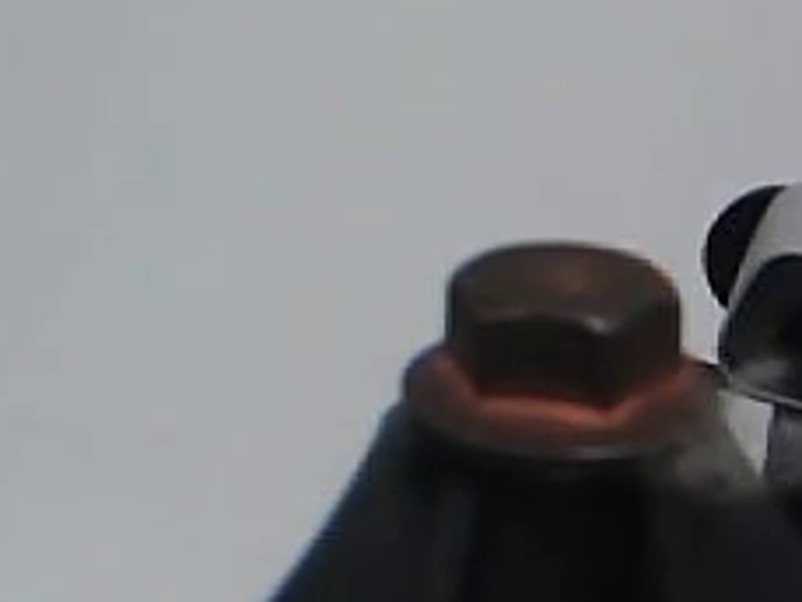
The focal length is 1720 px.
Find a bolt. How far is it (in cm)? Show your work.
Pixel: (562, 334)
Edge pixels: (444, 314), (682, 329)
Size in the image = √((682 − 444)² + (329 − 314)²) = 238 px
True size ≈ 1.5 cm
Depth = focal length × true size ÷ size in the image = 1720 × 1.5 ÷ 238 = 10.8 cm
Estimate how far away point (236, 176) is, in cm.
66.0
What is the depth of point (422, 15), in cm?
62.2
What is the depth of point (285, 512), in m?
0.71
